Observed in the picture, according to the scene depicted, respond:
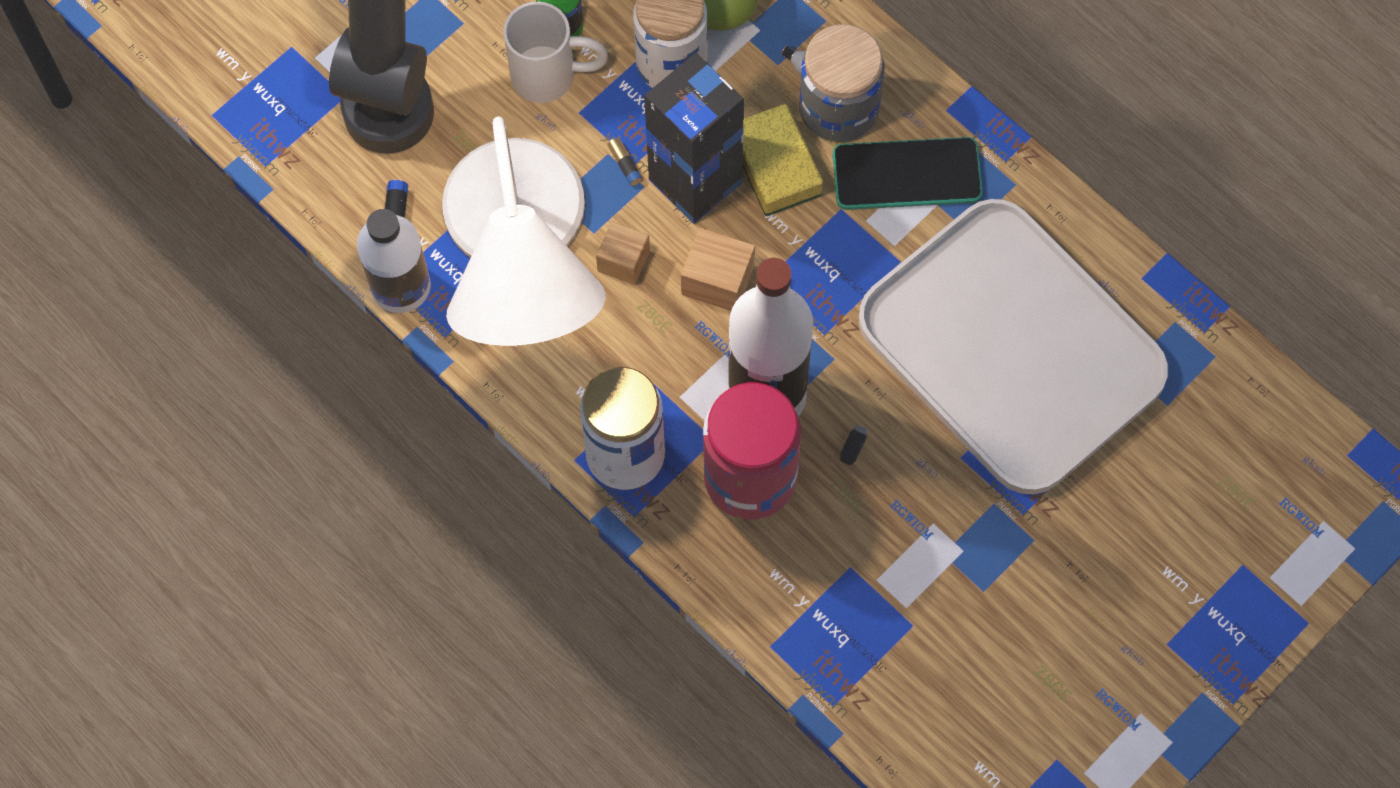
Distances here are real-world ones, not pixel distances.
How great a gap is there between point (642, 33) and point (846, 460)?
0.47 m

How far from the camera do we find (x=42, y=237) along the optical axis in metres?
3.42

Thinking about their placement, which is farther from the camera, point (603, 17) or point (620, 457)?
point (603, 17)

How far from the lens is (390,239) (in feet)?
8.01

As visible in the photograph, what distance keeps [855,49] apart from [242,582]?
116.6cm

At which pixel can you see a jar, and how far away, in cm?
(841, 83), 253.2 cm

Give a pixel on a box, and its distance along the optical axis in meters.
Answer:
(694,137), 2.423 meters

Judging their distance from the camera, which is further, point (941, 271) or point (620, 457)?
point (941, 271)

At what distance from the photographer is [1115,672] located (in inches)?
95.96

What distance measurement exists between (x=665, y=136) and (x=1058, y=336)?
0.43 metres

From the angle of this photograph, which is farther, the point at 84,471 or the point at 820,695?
the point at 84,471

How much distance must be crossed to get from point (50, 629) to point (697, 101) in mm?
1269

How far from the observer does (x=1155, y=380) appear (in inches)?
99.82

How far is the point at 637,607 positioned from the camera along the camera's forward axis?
324.3 cm

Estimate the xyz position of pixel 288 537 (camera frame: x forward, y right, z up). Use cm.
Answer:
(327.7, -51.8, -18.0)

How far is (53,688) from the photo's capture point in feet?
10.54

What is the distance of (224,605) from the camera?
324.7 cm

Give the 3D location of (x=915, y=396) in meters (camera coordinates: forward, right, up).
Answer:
(2.534, 0.210, -0.002)

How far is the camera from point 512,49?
8.414ft
